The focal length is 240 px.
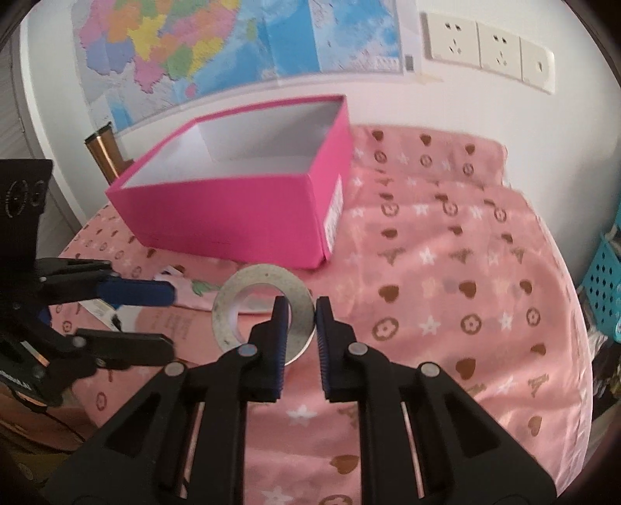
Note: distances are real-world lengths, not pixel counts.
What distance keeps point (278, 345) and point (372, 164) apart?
35.0 centimetres

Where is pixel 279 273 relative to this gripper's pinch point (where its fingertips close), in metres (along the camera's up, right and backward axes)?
(0.020, -0.013, -0.002)

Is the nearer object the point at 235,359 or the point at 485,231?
the point at 235,359

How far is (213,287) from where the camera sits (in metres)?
0.188

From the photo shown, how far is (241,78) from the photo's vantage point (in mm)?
349

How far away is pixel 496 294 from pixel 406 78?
322mm

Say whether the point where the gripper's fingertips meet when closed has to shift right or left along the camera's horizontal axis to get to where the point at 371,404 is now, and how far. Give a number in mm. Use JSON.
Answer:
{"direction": "right", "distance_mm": 19}

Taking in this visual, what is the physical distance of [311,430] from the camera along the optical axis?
124mm

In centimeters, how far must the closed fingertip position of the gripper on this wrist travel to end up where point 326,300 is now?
2.1

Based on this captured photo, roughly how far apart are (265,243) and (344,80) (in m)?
0.295

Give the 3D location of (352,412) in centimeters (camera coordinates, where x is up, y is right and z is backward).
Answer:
(-11.3, 3.5, -12.9)

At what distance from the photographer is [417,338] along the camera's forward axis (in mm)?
159

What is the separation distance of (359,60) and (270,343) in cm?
38.8

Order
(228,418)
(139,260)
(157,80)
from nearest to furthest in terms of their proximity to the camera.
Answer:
(228,418), (139,260), (157,80)

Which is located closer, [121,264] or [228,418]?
[228,418]

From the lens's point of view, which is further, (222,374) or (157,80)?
(157,80)

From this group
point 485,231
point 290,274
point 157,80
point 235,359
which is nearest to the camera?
point 235,359

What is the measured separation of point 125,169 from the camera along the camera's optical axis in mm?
478

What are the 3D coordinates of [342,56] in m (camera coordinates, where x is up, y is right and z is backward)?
(0.289, 0.065, -0.282)

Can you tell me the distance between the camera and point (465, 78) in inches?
9.19

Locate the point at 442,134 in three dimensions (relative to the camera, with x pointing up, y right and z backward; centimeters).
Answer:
(17.5, 22.5, -30.3)

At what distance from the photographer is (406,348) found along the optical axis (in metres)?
0.155

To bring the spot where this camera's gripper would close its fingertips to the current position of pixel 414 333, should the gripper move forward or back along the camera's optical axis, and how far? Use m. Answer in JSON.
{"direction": "forward", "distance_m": 0.033}

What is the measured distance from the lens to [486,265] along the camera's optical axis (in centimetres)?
18.7

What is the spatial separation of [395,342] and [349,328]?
0.094 metres

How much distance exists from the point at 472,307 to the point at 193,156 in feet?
1.579

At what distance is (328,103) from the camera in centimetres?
31.2
